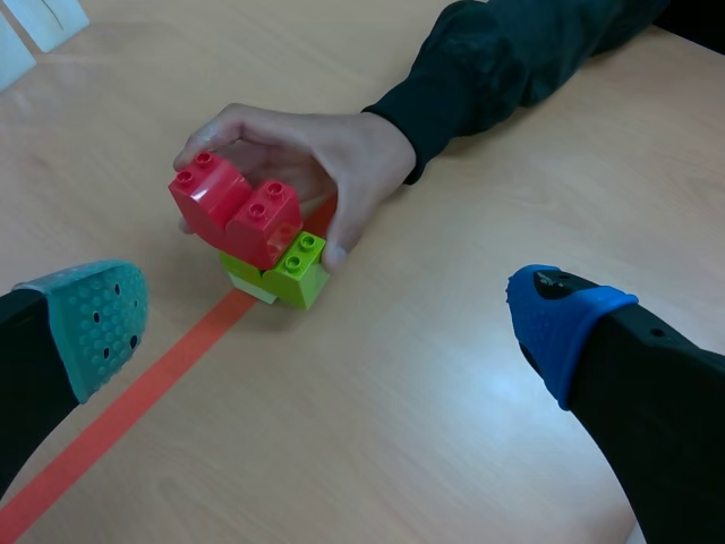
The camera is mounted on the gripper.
I'd like the distance from the camera to pixel (476, 137). Measure in cm. Tell me briefly. Around 39.3 cm.
Compute the depth of pixel (521, 28) in camera coordinates. Measure in cm. Tell me briefly. About 33.6 cm from the camera.
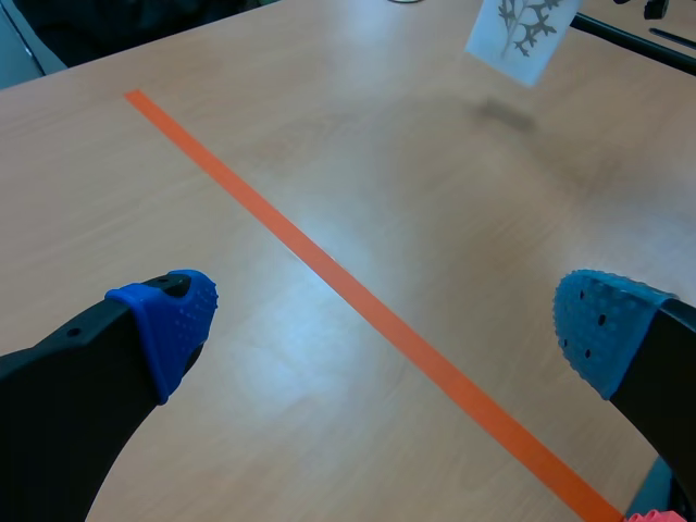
I'd like the distance from the camera to pixel (361, 266). Measure in cm. Tell me briefly. Around 34.4 cm.
Compute the depth of pixel (305, 47) in camera coordinates. Measure in cm. Tell me briefly. About 53.1 cm from the camera.
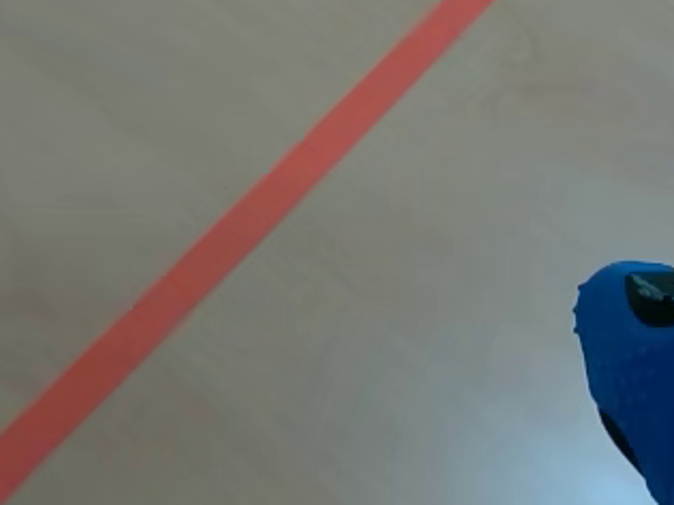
I'd like the distance from the camera to pixel (407, 458). Measure in cm. Tell me briefly. Around 30.3 cm.
Compute the depth of pixel (138, 486) in camera coordinates. Measure in cm. Tell me briefly. About 29.8 cm from the camera.
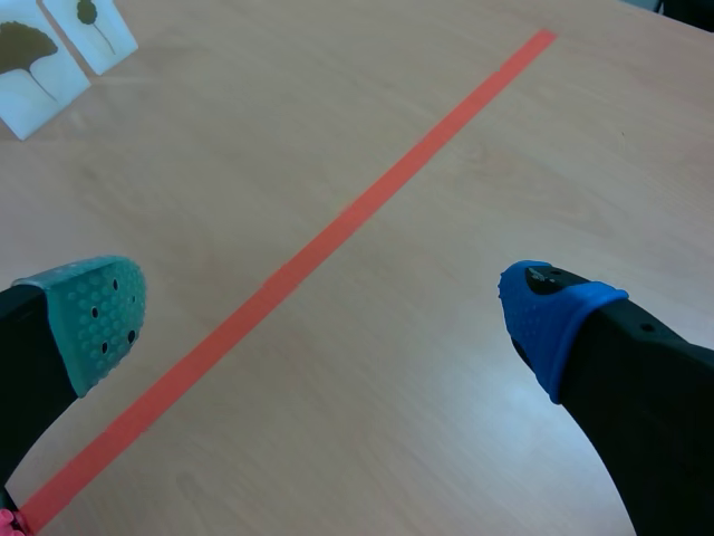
I'd like the distance from the camera to pixel (63, 193). Measure in cm. Tell me briefly. Around 38.6 cm.
Compute the depth of pixel (234, 262) in camera coordinates. Measure in cm. Tell me briefly. About 34.4 cm from the camera.
